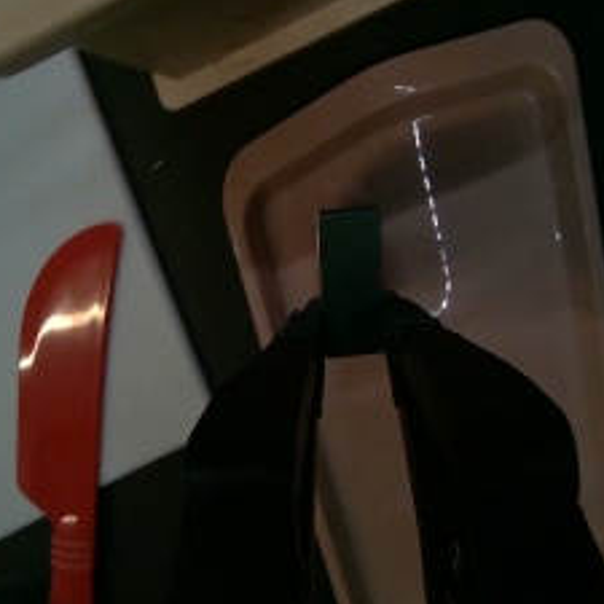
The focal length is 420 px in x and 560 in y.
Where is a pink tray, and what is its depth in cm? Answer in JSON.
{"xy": [522, 167], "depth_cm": 17.9}
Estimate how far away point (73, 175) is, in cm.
18.0
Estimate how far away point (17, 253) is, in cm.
18.6
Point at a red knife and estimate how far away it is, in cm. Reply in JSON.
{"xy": [68, 355], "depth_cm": 19.2}
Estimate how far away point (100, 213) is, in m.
0.183
